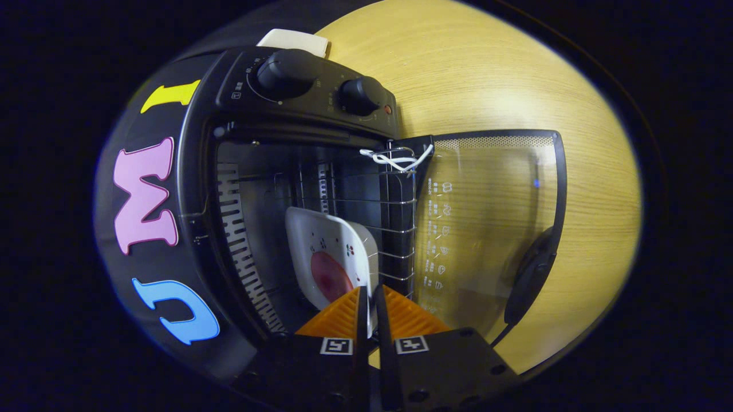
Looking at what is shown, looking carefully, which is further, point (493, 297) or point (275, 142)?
point (493, 297)

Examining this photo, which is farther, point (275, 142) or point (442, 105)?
point (442, 105)

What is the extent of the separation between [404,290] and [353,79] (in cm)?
22.4

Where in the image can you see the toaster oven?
(298, 189)

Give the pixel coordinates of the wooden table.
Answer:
(487, 74)

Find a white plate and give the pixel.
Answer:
(328, 252)

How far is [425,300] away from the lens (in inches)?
8.50

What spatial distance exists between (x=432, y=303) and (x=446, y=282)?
46mm

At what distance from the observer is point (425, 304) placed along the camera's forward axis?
0.216m

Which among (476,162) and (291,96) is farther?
(476,162)

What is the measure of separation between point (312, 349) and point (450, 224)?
0.171m

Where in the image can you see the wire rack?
(395, 229)

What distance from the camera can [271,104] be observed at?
0.232 feet

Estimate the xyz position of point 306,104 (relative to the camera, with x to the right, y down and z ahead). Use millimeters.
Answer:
(-37, -72, 86)

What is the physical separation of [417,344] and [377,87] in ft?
0.590

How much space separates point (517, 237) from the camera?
13.8cm

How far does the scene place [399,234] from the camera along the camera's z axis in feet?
0.538

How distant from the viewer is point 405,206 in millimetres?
156

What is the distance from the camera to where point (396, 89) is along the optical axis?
17.7 cm

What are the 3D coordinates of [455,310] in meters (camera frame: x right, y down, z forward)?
(0.106, 0.141, 0.191)

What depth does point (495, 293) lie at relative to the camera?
6.17 inches
